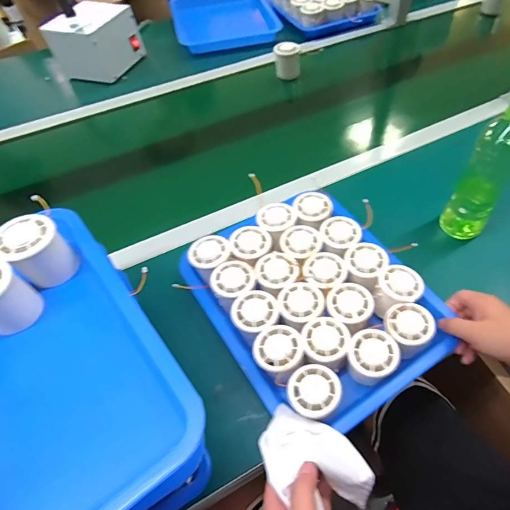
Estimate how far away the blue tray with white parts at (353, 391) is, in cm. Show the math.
Opposite edges: (249, 217), (374, 412)
Physical size ≈ 31.1 cm
Size in pixels = √((374 − 249)² + (412 − 217)²) = 232 px
Focal length ≈ 360 px
Depth = focal length × physical size ÷ size in pixels = 360 × 31.1 ÷ 232 = 48.3 cm
